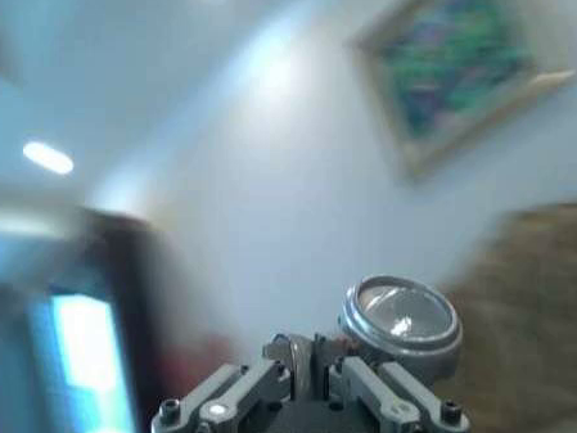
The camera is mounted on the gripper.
Query: The point at (152,311) — depth?
(a) 2.83 metres
(b) 0.70 metres
(c) 1.41 metres
Result: a
Query: The point at (49,167) — depth?
(a) 2.90 metres
(b) 4.61 metres
Result: a
Query: The point at (115,166) — depth?
(a) 4.77 metres
(b) 3.18 metres
Result: b
Query: The point at (82,243) — depth?
(a) 1.75 metres
(b) 2.81 metres
Result: b
Query: The point at (148,215) — depth?
(a) 0.85 metres
(b) 1.61 metres
(c) 3.06 metres
(d) 5.82 metres
Result: c
Query: The point at (296,159) — depth?
(a) 1.26 metres
(b) 2.46 metres
(c) 4.81 metres
(d) 0.65 metres
Result: b
Query: Estimate the camera's range to the point at (323,141).
(a) 2.38 metres
(b) 4.78 metres
Result: a
